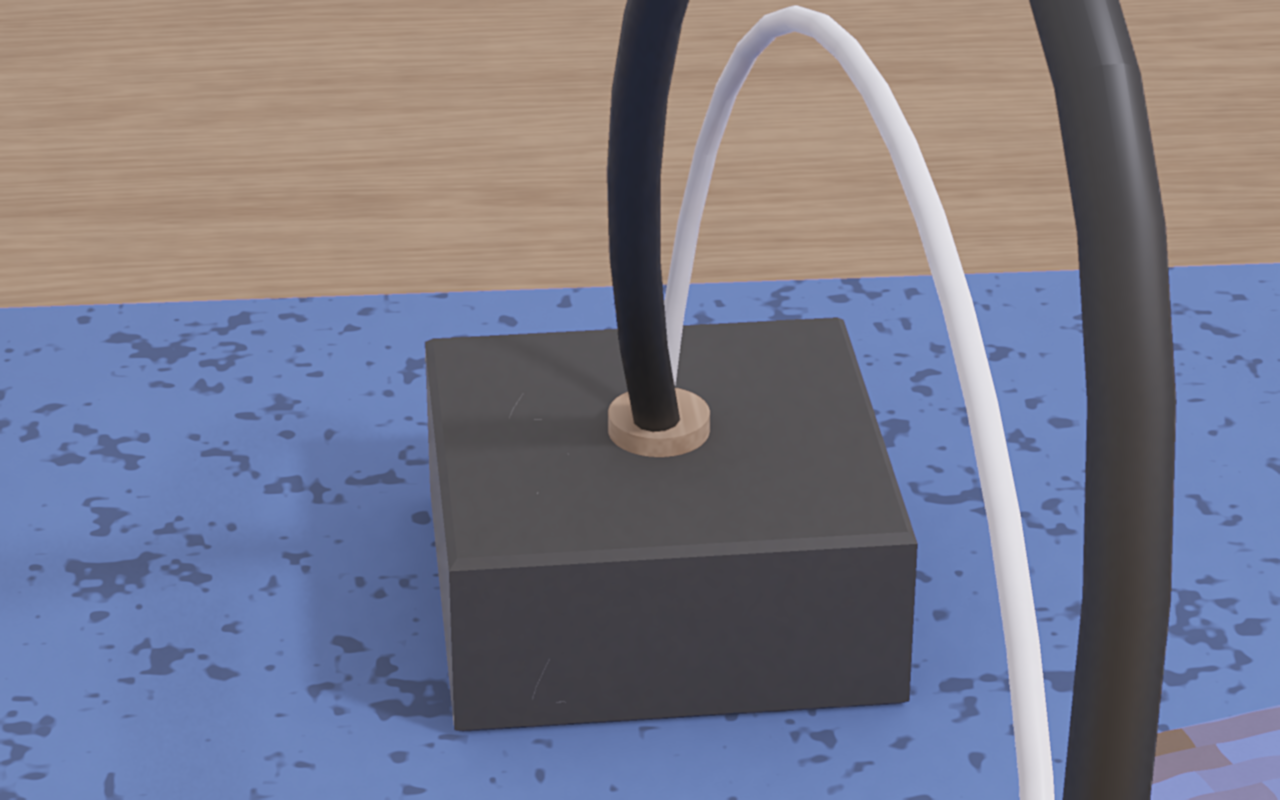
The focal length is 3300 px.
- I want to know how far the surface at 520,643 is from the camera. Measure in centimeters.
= 74.3
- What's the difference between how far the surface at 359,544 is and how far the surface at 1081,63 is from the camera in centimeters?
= 40.9
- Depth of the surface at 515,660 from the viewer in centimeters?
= 74.6
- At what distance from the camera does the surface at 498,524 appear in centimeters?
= 74.4
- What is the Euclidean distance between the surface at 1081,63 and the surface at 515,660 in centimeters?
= 35.5
